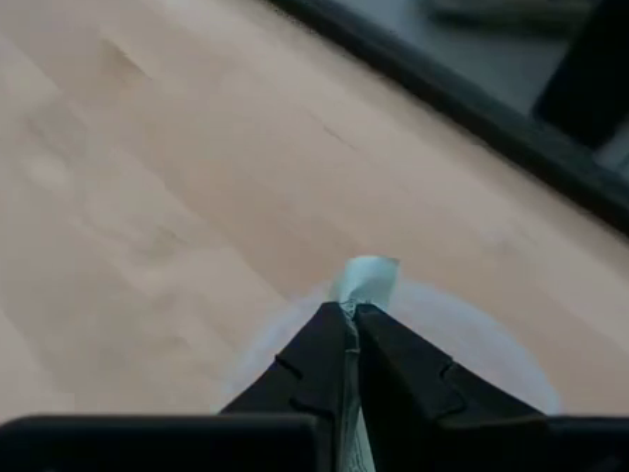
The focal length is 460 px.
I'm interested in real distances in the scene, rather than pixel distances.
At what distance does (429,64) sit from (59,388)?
27.5 centimetres

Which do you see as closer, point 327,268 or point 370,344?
point 370,344

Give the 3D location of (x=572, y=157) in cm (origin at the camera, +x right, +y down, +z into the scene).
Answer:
(14.6, -4.5, 26.2)

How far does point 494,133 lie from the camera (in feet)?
0.901

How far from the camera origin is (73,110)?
26.8 cm

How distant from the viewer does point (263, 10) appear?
34.4 cm

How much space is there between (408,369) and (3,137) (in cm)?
27.3

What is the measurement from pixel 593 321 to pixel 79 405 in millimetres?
233

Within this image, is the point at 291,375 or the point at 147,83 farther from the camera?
the point at 147,83

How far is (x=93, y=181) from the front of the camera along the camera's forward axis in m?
0.241

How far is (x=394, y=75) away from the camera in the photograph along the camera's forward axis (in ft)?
0.997

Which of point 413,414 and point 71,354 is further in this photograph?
point 71,354

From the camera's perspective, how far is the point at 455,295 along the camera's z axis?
221mm

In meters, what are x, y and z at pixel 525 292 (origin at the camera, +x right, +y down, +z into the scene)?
(0.104, 0.028, 0.226)

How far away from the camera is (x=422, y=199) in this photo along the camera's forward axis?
0.832ft

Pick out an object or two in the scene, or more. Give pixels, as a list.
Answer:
- small round clear bin (483, 357)
- pale green-and-white packet (366, 282)

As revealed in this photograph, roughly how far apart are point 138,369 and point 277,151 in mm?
140

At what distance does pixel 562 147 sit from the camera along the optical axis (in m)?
0.266
